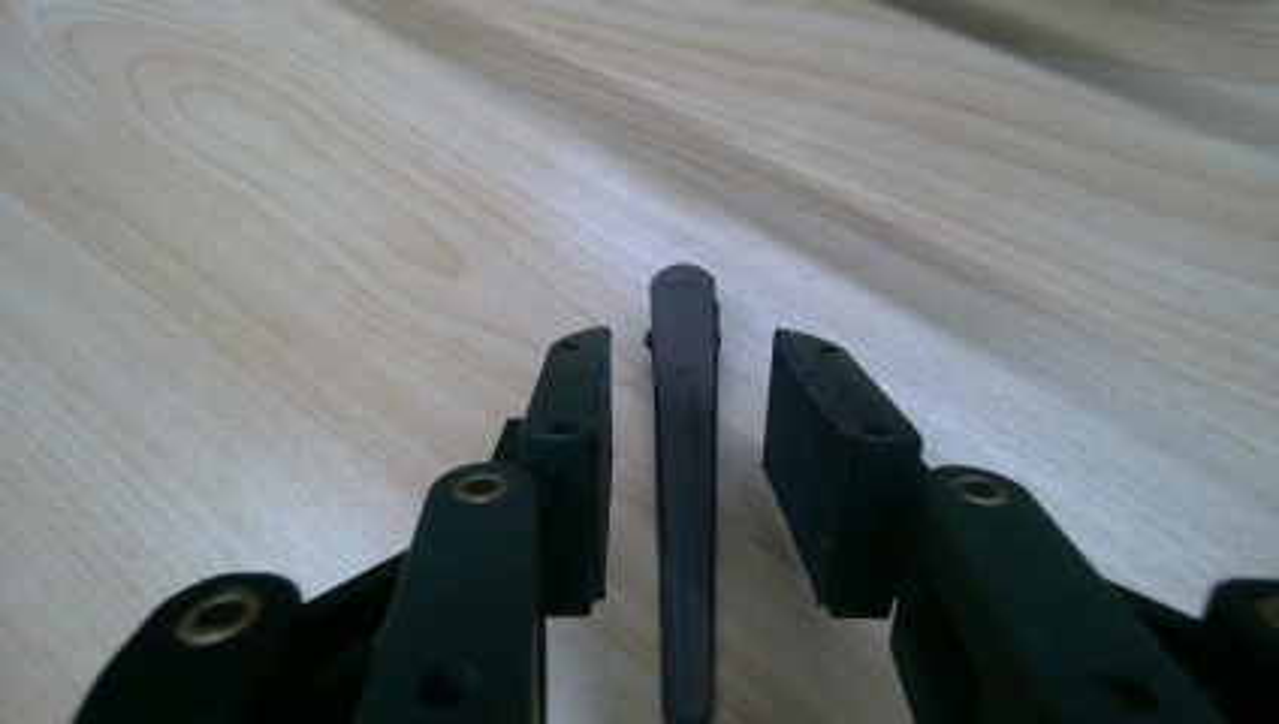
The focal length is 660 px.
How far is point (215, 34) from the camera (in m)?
0.182
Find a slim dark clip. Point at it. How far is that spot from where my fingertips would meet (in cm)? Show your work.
Where the fingertips would meet: at (690, 400), depth ≈ 11.2 cm
Slim dark clip: at (683, 454), depth ≈ 11.7 cm
Ahead = object depth − fingertip depth = 11.7 − 11.2 = 0.5 cm
Right of the fingertips ≈ -0.1 cm
Down from the fingertips ≈ 1.0 cm
Straight-line distance = √(ahead² + right² + down²) = √(0.5² + (-0.1)² + 1.0²) = 1.1 cm
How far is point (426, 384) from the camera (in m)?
0.133
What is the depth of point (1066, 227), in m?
0.131
